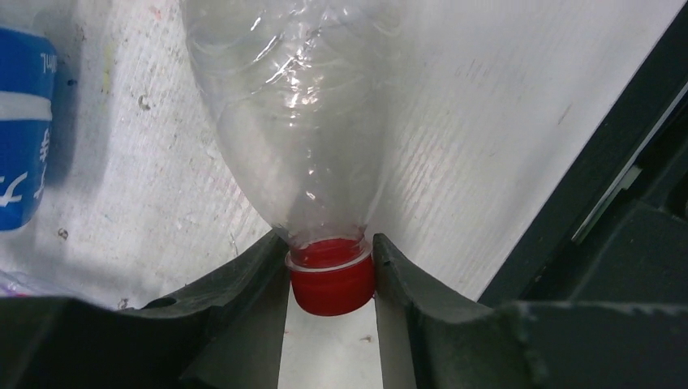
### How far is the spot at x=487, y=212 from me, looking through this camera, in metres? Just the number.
0.157

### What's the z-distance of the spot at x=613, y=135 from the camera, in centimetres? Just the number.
14.7

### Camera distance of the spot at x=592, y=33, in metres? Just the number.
0.135

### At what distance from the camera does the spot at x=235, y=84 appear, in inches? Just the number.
5.2

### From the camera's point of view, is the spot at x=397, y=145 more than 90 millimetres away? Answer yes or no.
Yes

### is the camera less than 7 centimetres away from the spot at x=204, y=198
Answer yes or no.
No

